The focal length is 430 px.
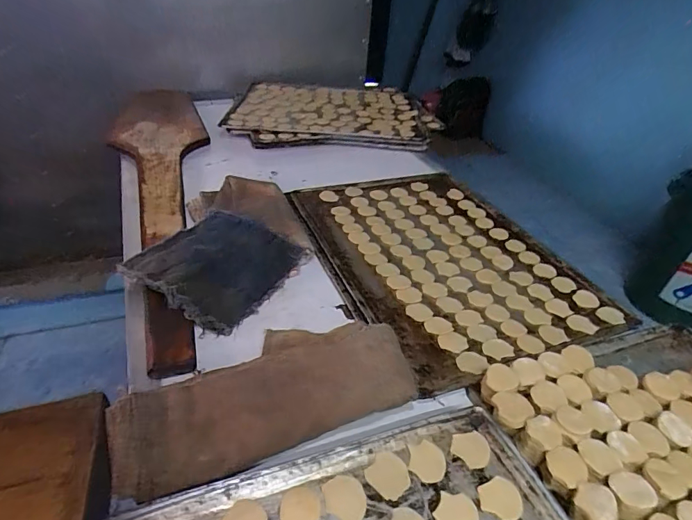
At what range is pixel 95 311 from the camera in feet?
4.500

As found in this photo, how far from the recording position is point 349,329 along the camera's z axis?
471mm

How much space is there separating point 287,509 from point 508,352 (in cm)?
30.2

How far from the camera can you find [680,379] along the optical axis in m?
0.446

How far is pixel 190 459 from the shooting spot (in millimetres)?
352

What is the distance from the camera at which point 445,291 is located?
582mm

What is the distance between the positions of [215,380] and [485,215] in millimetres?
535

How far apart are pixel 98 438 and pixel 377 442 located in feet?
2.891

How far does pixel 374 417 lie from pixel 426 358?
9.7 centimetres

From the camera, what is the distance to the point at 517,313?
0.552m

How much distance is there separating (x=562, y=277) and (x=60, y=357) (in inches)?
59.21

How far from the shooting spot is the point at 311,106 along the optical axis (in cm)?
104.8

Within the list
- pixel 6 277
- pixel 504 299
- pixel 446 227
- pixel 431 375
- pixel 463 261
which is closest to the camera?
pixel 431 375

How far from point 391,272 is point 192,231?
28.6 centimetres

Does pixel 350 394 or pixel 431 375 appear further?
pixel 431 375

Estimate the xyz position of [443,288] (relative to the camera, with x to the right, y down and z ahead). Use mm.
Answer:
(132, 39, 585)

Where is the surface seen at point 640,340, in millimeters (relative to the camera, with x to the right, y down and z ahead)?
(363, 99, 532)

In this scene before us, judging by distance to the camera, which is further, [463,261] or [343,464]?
[463,261]

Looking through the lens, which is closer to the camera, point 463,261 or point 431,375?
point 431,375

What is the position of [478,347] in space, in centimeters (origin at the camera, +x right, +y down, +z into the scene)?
(15.3, 10.2, 50.0)

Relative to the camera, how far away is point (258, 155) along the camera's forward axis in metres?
0.899

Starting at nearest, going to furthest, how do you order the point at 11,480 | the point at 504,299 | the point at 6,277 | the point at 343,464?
the point at 343,464 → the point at 504,299 → the point at 11,480 → the point at 6,277

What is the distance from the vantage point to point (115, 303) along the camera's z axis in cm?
136.4
